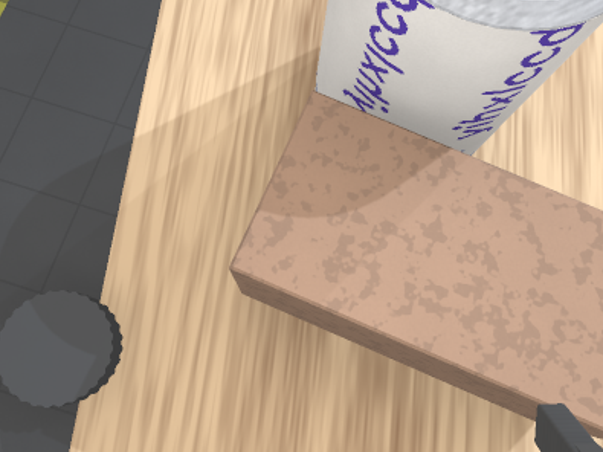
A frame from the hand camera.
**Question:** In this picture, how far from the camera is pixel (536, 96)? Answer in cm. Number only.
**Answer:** 22.8

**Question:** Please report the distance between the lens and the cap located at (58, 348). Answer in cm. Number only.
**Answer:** 18.4

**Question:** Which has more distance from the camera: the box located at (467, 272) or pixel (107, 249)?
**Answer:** pixel (107, 249)

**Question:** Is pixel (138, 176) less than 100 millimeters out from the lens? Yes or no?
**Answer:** No

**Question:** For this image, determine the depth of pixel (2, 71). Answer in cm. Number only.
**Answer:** 21.9

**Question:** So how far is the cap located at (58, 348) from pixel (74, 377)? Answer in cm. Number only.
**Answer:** 1.1

